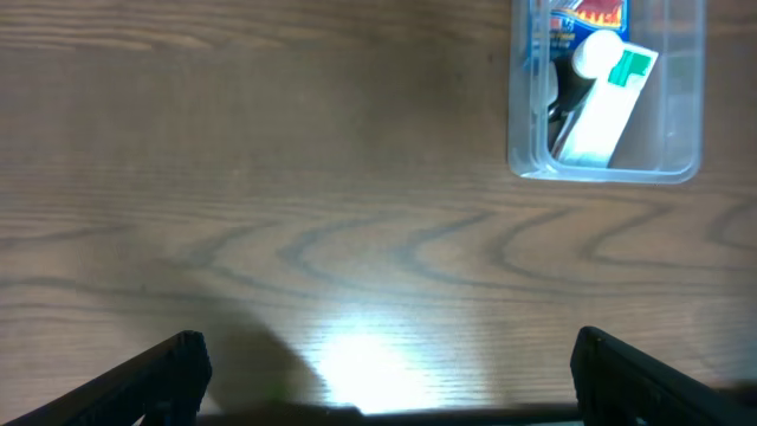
<question>how much further forward from the gripper tips to the container at (x=671, y=143)
(in inches) Answer in JSON.</question>
<answer>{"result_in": 10.1}</answer>
<question>how much further forward from the gripper tips to the bottle at (x=584, y=65)
(in inches) Answer in JSON.</question>
<answer>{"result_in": 9.8}</answer>
<question>Left or right: which way must the jaws travel to line up with the container at (x=671, y=143)? Answer in JSON.</question>
<answer>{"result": "right"}</answer>
<question>Should the hand be moved left or right to match up with the bottle at (x=584, y=65)? Answer in JSON.</question>
<answer>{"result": "right"}</answer>
